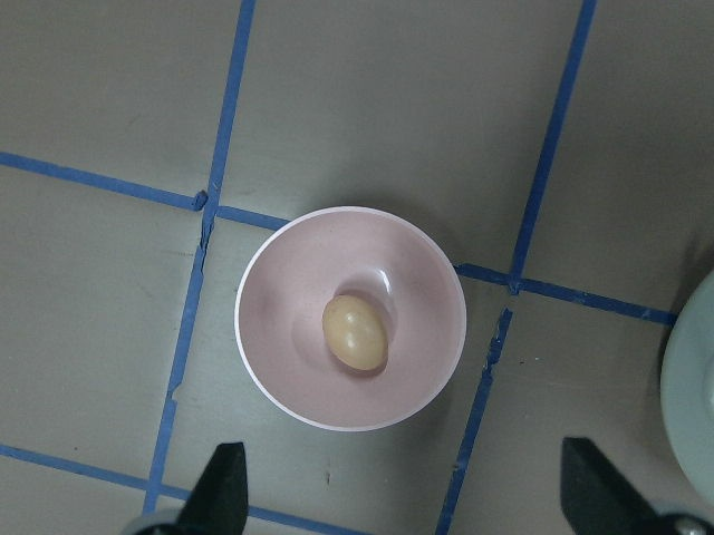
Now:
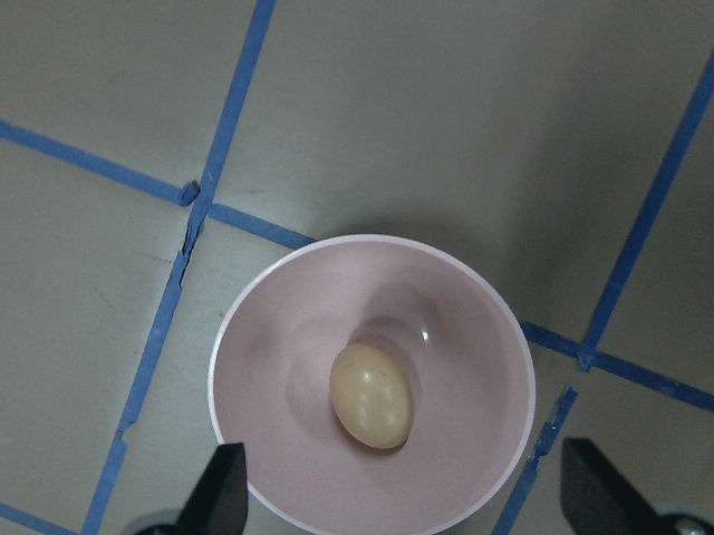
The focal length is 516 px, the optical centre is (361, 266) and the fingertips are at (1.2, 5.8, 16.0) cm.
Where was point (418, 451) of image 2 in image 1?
[391, 380]
